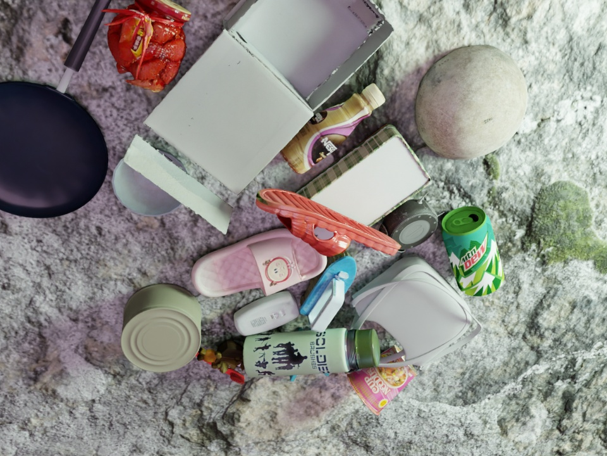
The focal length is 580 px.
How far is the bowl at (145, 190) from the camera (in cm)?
83.8
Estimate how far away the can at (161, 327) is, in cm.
95.1
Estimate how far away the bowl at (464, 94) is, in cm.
86.2
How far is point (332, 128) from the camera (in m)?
0.810
